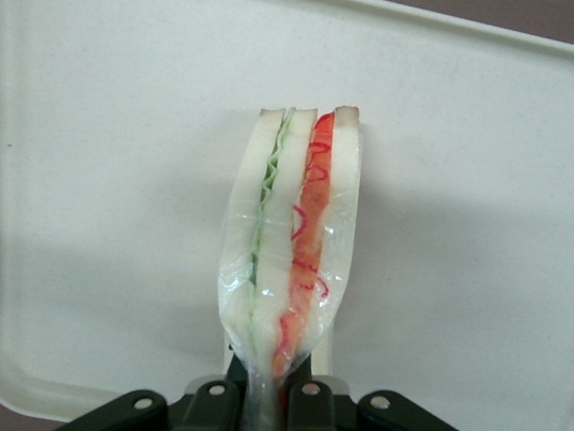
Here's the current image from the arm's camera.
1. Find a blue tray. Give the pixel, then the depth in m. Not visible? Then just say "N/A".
N/A
2. What's the range from the camera to the sandwich? Use a full sentence. Not visible? Then just say "N/A".
Seen from the camera, the sandwich lies at a depth of 0.139 m.
3. Depth of the tray at pixel x=102, y=176 from the viewer? Use a full sentence. Not visible? Then just say "N/A".
The camera is separated from the tray at pixel x=102, y=176 by 0.230 m.
